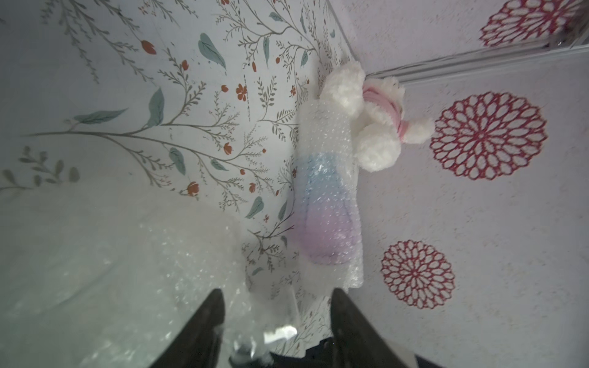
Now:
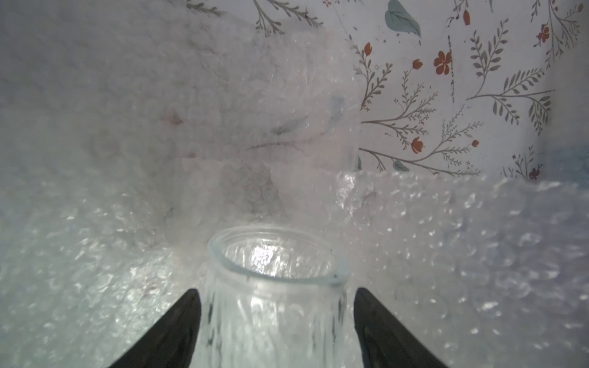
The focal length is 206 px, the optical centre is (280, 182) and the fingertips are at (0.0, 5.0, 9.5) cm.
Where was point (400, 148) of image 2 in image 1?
[216, 150]
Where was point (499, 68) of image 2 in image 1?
[274, 105]
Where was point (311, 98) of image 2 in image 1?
[128, 94]
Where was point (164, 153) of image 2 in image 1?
out of view
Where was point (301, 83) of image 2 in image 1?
[117, 77]
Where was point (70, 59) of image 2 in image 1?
out of view
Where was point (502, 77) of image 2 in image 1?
[275, 111]
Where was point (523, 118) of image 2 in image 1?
[287, 138]
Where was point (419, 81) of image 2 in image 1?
[227, 101]
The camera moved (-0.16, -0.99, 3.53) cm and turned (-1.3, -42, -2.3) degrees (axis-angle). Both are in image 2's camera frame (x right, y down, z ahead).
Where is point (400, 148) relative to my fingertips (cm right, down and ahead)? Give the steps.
Same point in image 1: (216, 150)
Lens distortion: small
With the camera's turn undone = (216, 150) rotated by (1.3, 42, 2.3) degrees = (377, 144)
Parallax in x = 377 − 400 = -23 px
Pixels from centre = 377 − 280 = 97 px
Depth = (focal length × move right − pixels from centre × move ahead) / parallax = (206 × (-0.16) − 97 × 3.53) / (-23) = (-32.96 − 342.41) / (-23) = -375.37 / (-23) = 16.3 cm
Right of the camera ≈ 9.6 cm
Down from the camera ≈ -2.5 cm
From the fingertips = (right, down, depth) − fingertips = (9.6, -2.5, 16.3) − (0.0, 5.0, 9.5) = (9.6, -7.5, 6.8) cm
Would closing now pinch that exact spot? no
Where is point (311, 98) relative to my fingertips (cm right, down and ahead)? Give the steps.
Same point in image 1: (128, 94)
Lens distortion: small
With the camera's turn undone = (128, 94) rotated by (1.3, 42, 2.3) degrees = (303, 103)
Parallax in x = 303 − 311 = -8 px, too small to triangulate
Depth by eye ≈ 13.5 cm
Right of the camera ≈ 2.0 cm
Down from the camera ≈ -5.1 cm
From the fingertips = (right, down, depth) − fingertips = (2.0, -5.1, 13.5) − (0.0, 5.0, 9.5) = (2.0, -10.1, 4.0) cm
Would closing now pinch that exact spot? no
